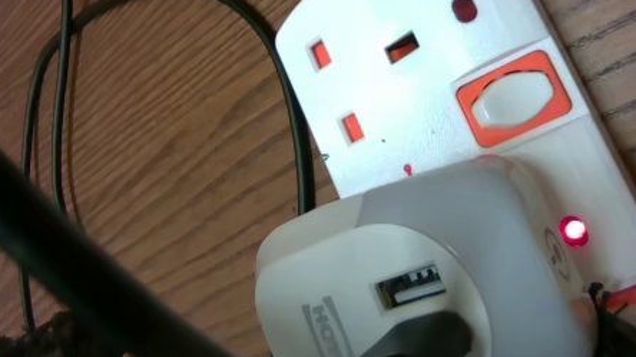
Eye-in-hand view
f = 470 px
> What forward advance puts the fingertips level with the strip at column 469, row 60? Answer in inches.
1.3 in
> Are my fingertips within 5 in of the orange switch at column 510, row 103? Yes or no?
yes
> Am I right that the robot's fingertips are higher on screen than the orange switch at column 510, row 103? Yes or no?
no
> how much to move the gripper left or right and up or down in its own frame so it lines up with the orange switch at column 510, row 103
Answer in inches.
1.4 in to the right, 1.5 in up
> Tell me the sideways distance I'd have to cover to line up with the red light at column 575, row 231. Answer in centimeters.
4.9 cm to the right
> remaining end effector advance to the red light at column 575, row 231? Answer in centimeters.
1.2 cm
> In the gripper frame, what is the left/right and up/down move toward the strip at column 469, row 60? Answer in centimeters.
2.8 cm to the right, 4.7 cm up
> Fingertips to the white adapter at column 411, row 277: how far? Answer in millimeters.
21 mm
